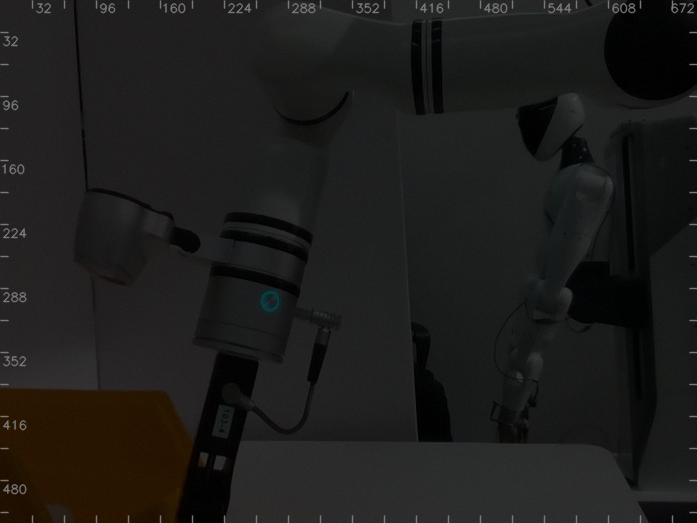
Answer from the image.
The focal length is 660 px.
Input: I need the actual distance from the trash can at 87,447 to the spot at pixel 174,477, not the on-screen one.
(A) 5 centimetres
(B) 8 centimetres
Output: B
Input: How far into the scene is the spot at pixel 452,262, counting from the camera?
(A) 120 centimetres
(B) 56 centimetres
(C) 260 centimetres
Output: C
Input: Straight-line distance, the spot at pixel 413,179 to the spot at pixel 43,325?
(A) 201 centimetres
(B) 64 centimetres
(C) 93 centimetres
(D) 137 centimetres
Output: A
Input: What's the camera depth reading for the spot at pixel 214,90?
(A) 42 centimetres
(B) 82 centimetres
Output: B
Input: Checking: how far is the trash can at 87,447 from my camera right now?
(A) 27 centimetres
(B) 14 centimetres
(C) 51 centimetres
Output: C
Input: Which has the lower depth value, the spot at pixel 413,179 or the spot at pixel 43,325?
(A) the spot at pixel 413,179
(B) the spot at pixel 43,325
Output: B
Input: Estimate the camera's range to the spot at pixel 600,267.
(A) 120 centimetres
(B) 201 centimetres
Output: B
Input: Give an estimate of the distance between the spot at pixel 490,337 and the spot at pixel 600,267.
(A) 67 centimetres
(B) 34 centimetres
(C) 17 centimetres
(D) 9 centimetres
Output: A
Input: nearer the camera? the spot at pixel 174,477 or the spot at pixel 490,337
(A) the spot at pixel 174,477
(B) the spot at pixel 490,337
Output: A
